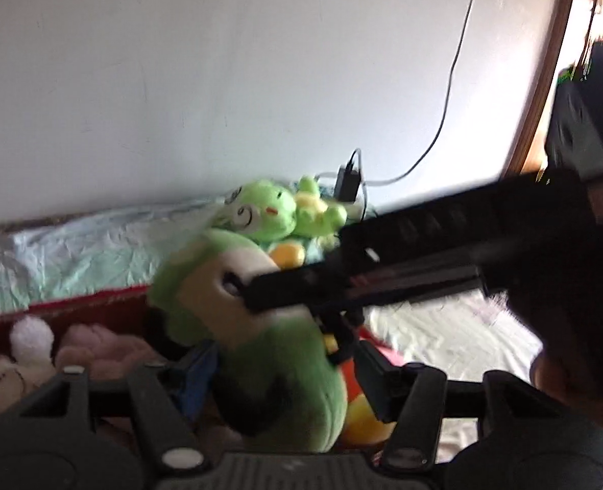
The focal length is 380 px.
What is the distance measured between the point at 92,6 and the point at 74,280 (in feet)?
1.282

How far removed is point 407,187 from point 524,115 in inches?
28.36

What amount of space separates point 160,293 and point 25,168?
1.612ft

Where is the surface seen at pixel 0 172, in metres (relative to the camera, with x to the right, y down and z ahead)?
(-0.463, -0.116, 0.442)

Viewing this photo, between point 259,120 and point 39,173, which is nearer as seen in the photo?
point 39,173

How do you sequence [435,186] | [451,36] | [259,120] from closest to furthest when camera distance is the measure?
[259,120], [451,36], [435,186]

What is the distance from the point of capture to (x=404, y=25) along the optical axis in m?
0.741

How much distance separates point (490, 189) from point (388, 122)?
85.1 cm

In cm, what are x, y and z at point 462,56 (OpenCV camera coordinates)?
(44.7, -52.7, 89.8)

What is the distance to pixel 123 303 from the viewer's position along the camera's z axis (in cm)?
24.8

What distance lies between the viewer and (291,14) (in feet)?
1.952

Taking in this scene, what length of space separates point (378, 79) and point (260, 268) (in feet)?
2.459

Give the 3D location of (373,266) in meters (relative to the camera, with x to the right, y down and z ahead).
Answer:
(0.021, 0.006, 0.110)

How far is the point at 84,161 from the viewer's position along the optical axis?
0.527 metres

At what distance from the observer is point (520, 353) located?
0.496m

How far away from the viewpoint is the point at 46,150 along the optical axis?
18.87 inches

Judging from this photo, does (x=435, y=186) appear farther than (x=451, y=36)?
Yes

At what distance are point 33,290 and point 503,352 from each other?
642 mm

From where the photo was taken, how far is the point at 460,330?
0.521 meters

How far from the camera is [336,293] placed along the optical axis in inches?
5.19

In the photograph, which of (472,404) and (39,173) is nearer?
(472,404)

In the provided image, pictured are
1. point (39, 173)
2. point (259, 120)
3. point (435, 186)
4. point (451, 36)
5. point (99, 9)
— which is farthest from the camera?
point (435, 186)

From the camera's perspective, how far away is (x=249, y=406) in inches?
5.91
